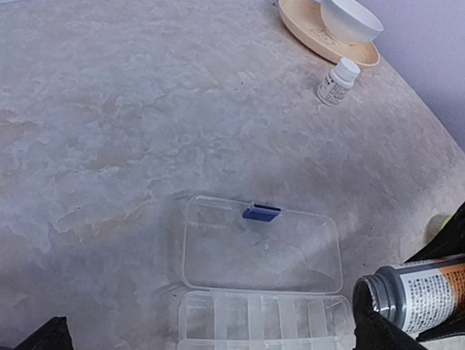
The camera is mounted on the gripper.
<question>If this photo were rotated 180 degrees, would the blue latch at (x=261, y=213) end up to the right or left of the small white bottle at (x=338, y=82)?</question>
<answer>Right.</answer>
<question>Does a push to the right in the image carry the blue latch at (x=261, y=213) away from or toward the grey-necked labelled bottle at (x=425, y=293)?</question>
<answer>Toward.</answer>
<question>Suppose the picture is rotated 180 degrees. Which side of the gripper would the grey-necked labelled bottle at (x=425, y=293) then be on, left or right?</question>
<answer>Left.</answer>
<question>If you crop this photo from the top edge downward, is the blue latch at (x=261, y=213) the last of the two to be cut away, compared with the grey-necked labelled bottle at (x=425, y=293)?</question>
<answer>No.</answer>
